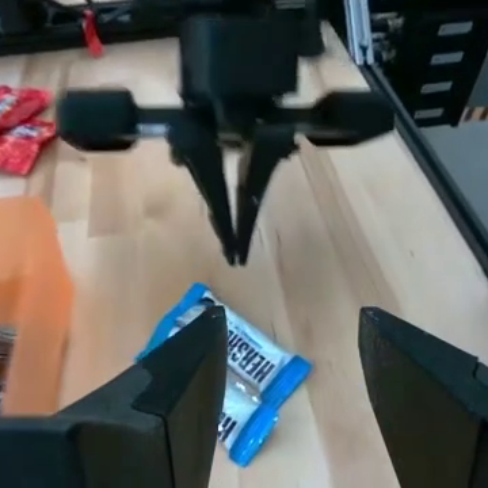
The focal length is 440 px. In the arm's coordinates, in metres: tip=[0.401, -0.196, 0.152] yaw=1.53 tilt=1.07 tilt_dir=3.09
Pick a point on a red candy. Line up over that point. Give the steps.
Red candy: pixel (8, 106)
Spot straight below the gripper: (272, 483)
Gap right in the image ≈ -0.245 m
Gap up in the image ≈ 0.323 m
Image right, in the arm's axes = (cos(yaw), sin(yaw)) = (cos(1.53), sin(1.53)) = (0.041, 0.999)
Image up, in the arm's axes = (-sin(yaw), cos(yaw)) = (-0.999, 0.041)
Move = gap right × image right + gap up × image up = -0.245 × (0.041, 0.999) + 0.323 × (-0.999, 0.041) = (-0.333, -0.232) m
Target = tip + move = (0.401, -0.196) + (-0.333, -0.232) = (0.068, -0.428) m
Distance to move = √((-0.333)² + (-0.232)²) = 0.406 m
Lined up already (within 0.02 m)? 0.406 ≥ 0.02, so no
